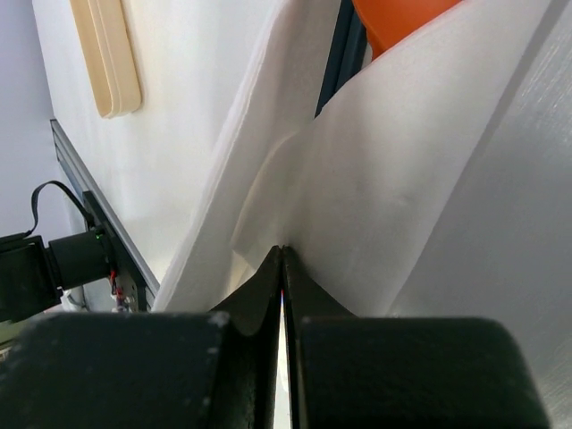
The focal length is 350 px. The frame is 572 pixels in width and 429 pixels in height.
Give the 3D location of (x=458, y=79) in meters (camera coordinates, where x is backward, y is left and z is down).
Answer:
(-0.087, -0.043, -0.034)

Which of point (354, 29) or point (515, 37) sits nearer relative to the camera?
point (515, 37)

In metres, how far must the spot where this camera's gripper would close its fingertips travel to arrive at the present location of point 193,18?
0.129

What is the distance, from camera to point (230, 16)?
0.154m

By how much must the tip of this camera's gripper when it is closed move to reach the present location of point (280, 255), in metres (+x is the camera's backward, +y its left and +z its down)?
(0.013, 0.000, -0.002)

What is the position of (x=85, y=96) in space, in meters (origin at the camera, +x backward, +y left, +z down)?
(-0.385, 0.225, -0.130)

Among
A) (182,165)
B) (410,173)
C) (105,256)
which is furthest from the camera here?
(105,256)

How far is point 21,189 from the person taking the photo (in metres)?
0.634

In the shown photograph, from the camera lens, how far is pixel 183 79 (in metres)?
0.201

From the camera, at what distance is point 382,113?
0.104 metres

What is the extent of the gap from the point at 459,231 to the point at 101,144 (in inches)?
15.35

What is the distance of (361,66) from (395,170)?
0.035 metres

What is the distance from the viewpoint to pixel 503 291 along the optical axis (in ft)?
0.306

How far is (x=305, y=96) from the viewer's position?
5.01 inches

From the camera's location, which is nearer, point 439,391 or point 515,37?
point 439,391

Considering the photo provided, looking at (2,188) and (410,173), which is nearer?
(410,173)

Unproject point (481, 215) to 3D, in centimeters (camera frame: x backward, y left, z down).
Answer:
(-9.2, -5.1, 0.0)

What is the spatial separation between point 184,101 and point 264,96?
9.8 centimetres

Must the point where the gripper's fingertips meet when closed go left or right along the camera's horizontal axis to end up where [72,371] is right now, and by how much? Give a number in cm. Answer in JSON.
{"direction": "left", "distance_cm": 1.6}

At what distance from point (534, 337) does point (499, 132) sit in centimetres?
5.4

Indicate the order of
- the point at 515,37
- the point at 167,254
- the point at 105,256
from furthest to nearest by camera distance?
1. the point at 105,256
2. the point at 167,254
3. the point at 515,37

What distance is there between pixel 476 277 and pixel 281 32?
98 mm

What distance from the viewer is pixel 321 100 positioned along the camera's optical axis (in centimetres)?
12.4

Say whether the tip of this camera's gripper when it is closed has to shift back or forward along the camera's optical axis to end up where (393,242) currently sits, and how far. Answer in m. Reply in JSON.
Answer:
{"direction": "back", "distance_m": 0.035}

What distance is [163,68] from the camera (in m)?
0.218

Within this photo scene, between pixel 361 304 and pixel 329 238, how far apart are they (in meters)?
0.028

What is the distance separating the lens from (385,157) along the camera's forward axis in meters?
0.108
